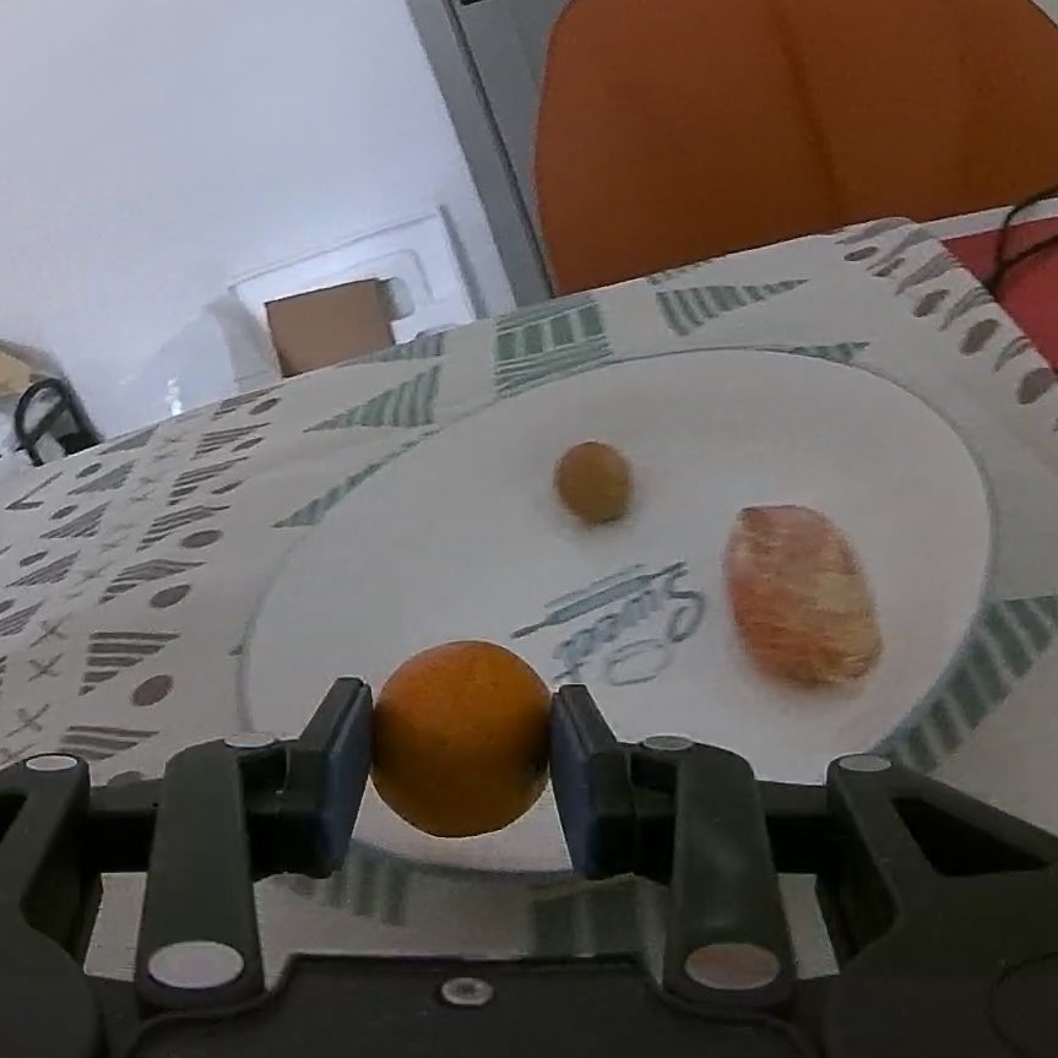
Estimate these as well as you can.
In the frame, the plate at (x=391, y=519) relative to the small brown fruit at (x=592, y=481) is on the left.
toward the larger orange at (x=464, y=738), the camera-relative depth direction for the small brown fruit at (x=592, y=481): closer
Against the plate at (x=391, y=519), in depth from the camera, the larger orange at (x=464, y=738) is closer.
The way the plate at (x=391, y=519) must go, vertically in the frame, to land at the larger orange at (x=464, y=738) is down.
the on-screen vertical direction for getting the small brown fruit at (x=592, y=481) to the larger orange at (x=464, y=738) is down
